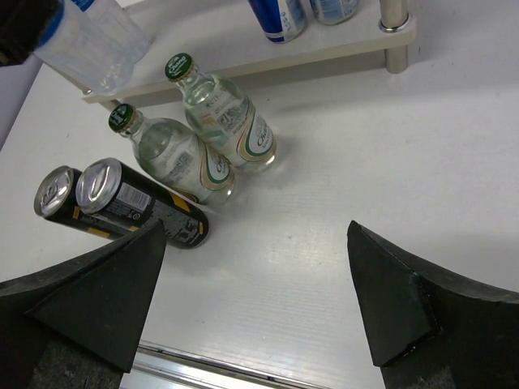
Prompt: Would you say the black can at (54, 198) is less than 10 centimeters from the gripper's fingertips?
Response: no

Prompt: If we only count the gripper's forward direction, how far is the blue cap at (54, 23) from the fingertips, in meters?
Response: Approx. 0.226 meters.

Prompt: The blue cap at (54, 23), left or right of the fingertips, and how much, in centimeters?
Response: For the blue cap at (54, 23): 19.4 centimeters to the left.

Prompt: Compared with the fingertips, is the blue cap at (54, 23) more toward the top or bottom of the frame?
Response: The blue cap at (54, 23) is nearer the top of the frame than the fingertips.

